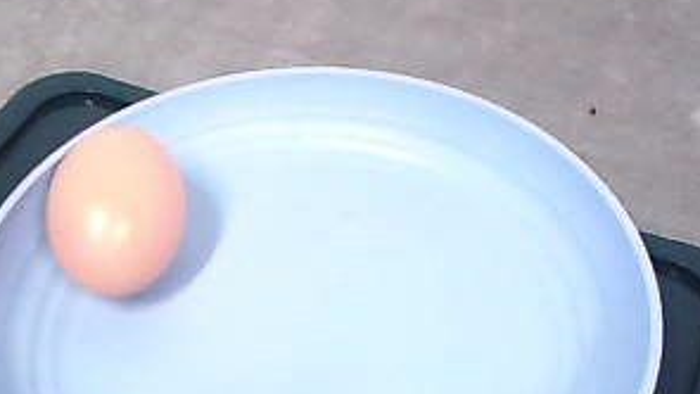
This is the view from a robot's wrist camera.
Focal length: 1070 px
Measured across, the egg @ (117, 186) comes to 42 mm.
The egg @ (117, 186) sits 317 mm from the camera.
